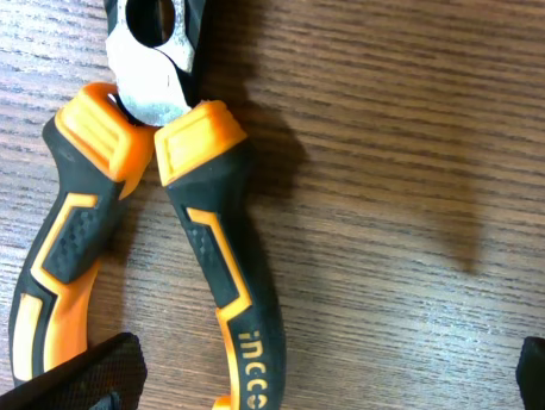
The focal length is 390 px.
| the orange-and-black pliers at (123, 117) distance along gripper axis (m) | 0.013 |
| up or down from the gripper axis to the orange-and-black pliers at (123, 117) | up |
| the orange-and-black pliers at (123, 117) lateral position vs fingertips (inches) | 1.8 to the left |
